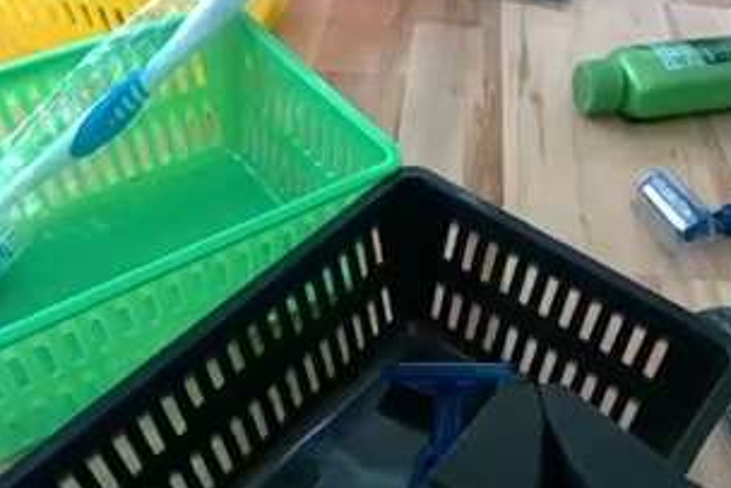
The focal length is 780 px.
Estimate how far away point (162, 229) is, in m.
0.287
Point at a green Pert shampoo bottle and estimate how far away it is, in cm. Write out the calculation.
Pixel: (693, 75)
Opposite edges: (679, 42), (687, 111)
Size in pixels = √((687 - 679)² + (111 - 42)²) = 69 px
True size ≈ 3.2 cm
Depth = focal length · true size / size in pixels = 780 · 3.2 / 69 = 36.2 cm
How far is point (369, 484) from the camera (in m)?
0.226
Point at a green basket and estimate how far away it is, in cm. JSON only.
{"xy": [246, 157], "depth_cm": 30.9}
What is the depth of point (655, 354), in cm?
21.8
